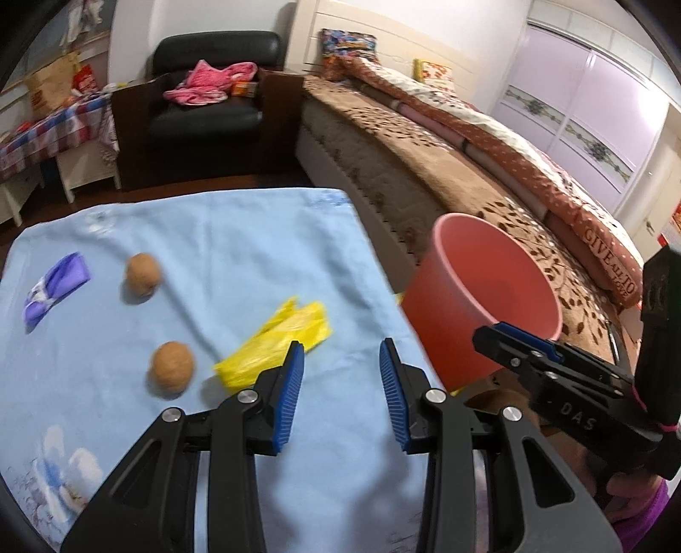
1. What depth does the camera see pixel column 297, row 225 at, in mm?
287 millimeters
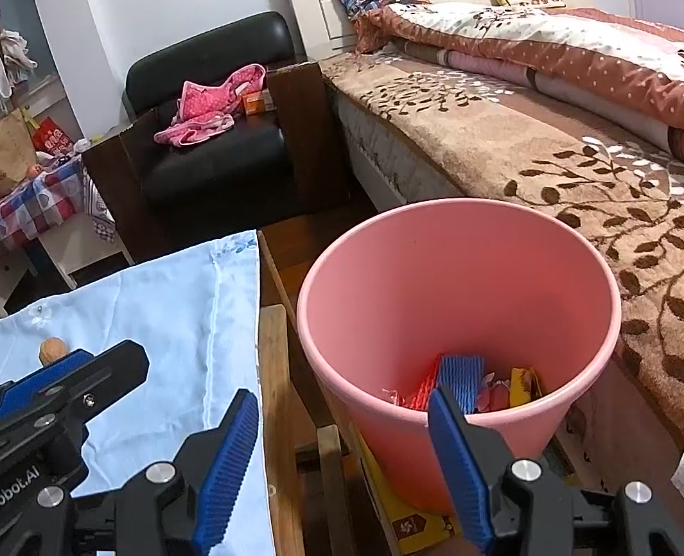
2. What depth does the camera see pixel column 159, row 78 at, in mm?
1488 millimeters
